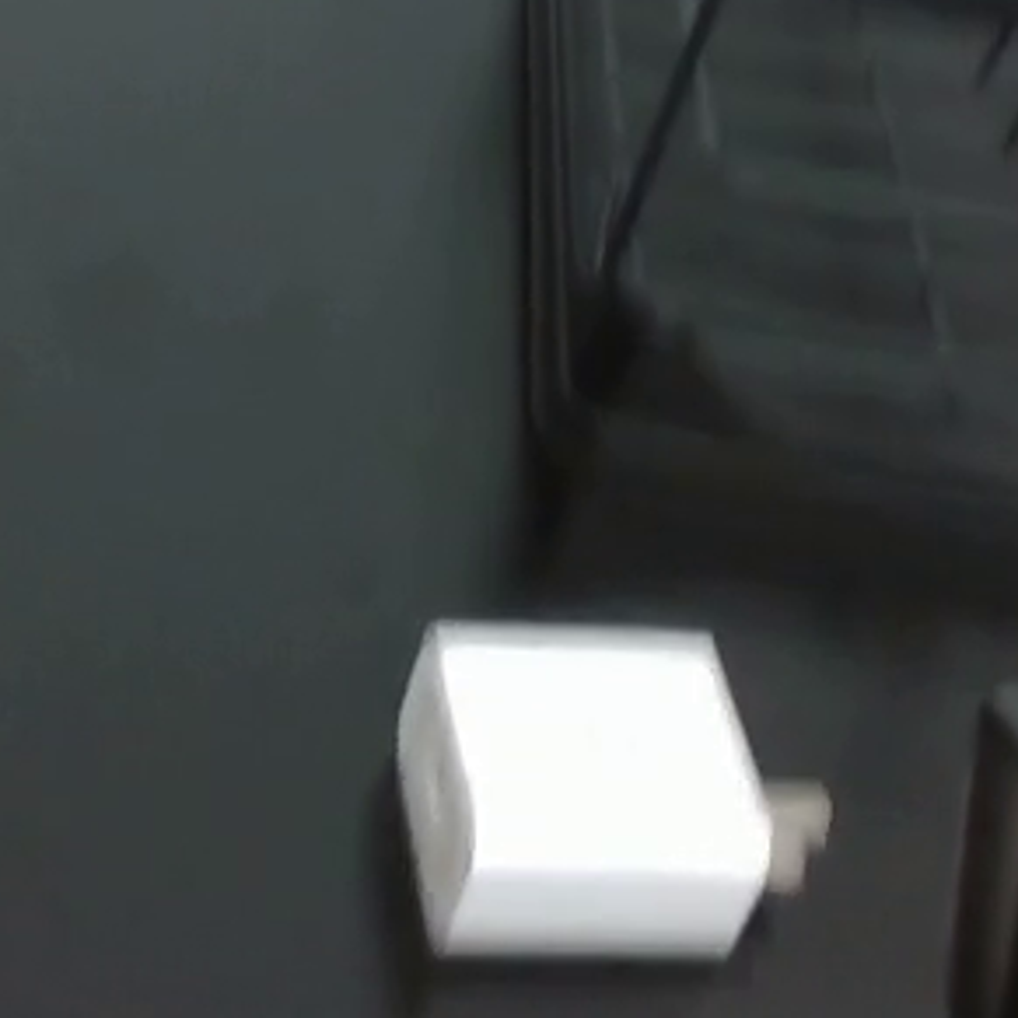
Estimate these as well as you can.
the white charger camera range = 35.4 cm
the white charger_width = 5.7 cm
